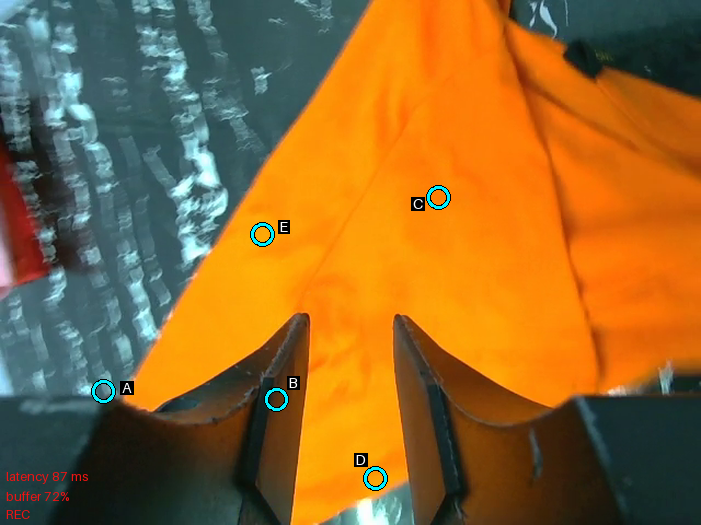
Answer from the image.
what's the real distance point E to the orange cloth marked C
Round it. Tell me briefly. The distance from point E to the orange cloth marked C is 13 cm.
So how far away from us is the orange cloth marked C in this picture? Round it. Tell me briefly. From the lens, the orange cloth marked C is about 24 cm away.
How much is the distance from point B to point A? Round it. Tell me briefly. Measured point to point, point B and point A are 51 cm apart.
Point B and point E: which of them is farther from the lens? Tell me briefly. As for point B and point E, the farther away is point E.
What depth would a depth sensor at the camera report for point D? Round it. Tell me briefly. Looking through the camera, point D is about 31 cm away.
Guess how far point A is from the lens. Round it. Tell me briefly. The estimated depth of point A from the camera is 50 cm.
